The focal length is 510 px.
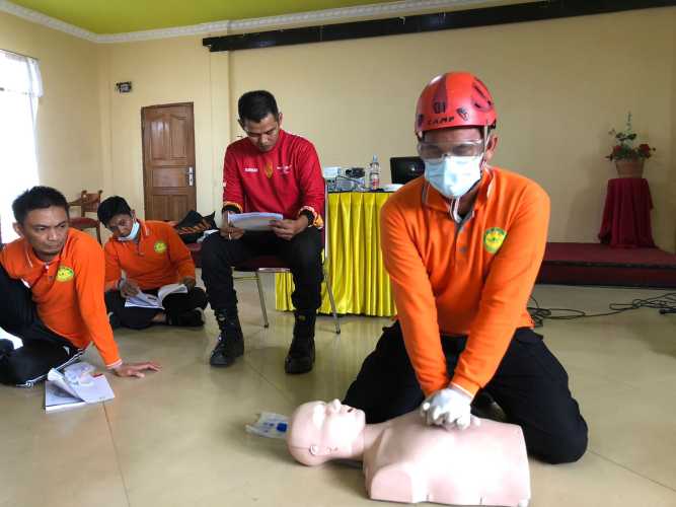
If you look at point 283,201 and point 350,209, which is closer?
point 283,201

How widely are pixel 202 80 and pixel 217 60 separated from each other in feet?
1.11

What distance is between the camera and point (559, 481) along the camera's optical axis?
125cm

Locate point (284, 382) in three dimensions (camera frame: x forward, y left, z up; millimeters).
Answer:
(1944, 206, -495)

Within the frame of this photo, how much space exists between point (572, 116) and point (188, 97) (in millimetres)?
4750

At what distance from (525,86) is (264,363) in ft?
15.4

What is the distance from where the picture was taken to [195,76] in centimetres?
673

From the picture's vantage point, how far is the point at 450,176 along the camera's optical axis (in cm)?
121

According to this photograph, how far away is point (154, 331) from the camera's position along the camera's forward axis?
2750 millimetres

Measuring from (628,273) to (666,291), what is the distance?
1.03 ft

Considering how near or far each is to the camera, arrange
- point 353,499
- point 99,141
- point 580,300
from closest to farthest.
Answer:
1. point 353,499
2. point 580,300
3. point 99,141

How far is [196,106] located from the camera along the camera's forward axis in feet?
22.2

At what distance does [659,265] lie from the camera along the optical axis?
3871mm

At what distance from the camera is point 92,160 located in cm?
711

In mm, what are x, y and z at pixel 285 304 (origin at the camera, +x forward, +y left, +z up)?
(3152, 328, -318)

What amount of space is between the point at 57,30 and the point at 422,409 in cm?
729

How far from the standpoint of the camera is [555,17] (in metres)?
5.33

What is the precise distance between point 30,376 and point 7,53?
5.48 m

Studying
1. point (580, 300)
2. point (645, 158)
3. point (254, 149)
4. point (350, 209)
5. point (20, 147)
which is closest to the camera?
point (254, 149)

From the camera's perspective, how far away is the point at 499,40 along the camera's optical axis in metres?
5.57

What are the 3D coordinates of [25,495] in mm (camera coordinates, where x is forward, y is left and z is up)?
(1207, 743, -575)

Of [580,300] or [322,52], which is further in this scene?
[322,52]

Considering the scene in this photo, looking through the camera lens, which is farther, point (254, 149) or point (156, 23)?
point (156, 23)
